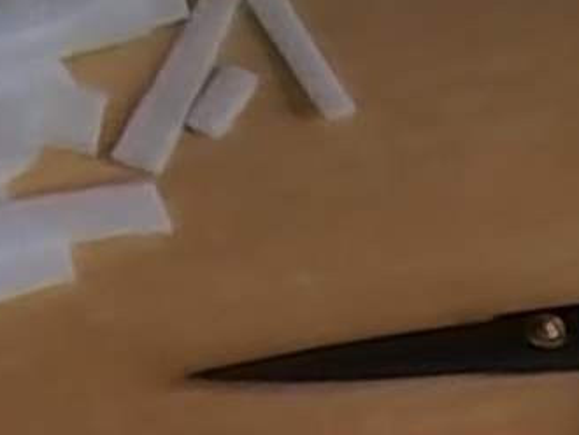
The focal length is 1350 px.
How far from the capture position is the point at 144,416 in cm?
45.8

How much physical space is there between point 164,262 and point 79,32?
0.340ft

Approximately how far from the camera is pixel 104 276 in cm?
49.5

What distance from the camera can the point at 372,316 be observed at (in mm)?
477

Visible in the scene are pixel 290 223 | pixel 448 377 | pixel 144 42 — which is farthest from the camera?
pixel 144 42

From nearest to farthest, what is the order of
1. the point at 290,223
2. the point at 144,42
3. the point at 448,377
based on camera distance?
the point at 448,377, the point at 290,223, the point at 144,42

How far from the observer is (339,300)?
48.1 centimetres

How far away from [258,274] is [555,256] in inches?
4.23

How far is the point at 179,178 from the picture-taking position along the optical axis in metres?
0.521

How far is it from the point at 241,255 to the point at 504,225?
97 mm

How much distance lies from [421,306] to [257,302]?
0.059m

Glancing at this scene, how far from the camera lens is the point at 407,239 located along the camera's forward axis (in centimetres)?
49.5

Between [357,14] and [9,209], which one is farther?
[357,14]

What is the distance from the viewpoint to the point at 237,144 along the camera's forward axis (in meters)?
0.529

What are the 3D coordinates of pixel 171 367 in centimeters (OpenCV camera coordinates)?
(-4.1, 5.2, 46.9)

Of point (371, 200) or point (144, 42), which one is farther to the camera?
point (144, 42)

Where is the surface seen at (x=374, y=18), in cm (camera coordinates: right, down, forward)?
(3.5, -8.3, 56.5)

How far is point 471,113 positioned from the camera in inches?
20.95

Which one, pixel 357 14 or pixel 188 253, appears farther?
pixel 357 14

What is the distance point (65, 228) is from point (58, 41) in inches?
3.11

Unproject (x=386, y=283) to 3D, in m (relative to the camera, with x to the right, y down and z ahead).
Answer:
(0.035, 0.024, 0.484)

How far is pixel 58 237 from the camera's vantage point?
0.501 meters

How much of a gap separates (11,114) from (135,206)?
0.060m
